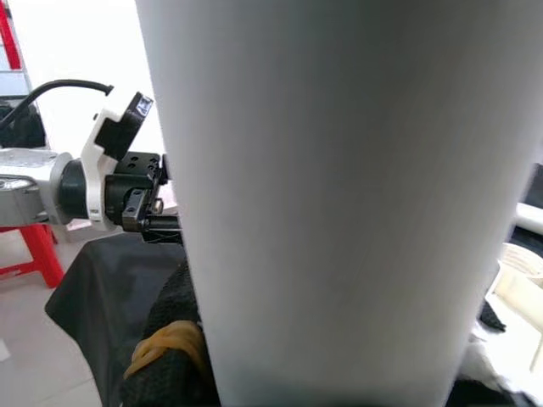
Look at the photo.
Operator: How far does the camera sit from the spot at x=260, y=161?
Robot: 1.8 in
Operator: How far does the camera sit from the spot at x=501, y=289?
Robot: 12.3 in
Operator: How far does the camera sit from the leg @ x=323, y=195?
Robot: 1.8 in
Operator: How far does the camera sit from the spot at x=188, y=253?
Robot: 2.5 in
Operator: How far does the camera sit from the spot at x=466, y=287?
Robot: 2.1 in
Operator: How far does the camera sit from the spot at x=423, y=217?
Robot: 1.8 in
